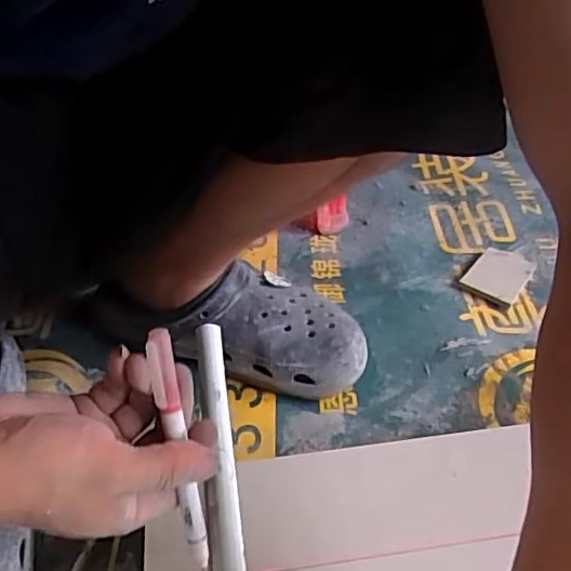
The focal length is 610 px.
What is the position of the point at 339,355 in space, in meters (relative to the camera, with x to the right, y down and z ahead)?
(0.046, 0.060, 0.522)

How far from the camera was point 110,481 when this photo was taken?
28.8 centimetres

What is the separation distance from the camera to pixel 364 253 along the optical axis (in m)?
0.70

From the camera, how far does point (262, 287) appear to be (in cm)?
56.1

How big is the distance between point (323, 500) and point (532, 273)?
15.39 inches

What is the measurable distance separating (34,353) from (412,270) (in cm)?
39.5

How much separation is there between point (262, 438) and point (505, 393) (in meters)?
0.22

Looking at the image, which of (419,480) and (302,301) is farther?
(302,301)

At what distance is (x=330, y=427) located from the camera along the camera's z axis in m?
0.52

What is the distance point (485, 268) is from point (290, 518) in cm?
38.3

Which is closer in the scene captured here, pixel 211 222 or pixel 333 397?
pixel 211 222

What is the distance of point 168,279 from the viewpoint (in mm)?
515

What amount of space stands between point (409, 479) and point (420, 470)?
11mm

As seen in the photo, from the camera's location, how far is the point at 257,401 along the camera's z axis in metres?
0.54

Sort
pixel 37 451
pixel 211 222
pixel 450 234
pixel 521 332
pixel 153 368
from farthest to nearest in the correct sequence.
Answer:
pixel 450 234, pixel 521 332, pixel 211 222, pixel 153 368, pixel 37 451

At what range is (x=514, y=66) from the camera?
0.785 feet

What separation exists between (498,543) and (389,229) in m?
0.43

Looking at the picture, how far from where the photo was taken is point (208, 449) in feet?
1.11

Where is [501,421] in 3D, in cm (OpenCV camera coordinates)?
(18.4, 11.6, 51.9)

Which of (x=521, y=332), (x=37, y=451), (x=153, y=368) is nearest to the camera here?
(x=37, y=451)

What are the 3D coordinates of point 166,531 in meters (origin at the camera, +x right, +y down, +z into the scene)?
(-0.076, 0.156, 0.388)

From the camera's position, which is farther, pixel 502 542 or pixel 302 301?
pixel 302 301

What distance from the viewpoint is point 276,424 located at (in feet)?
1.71
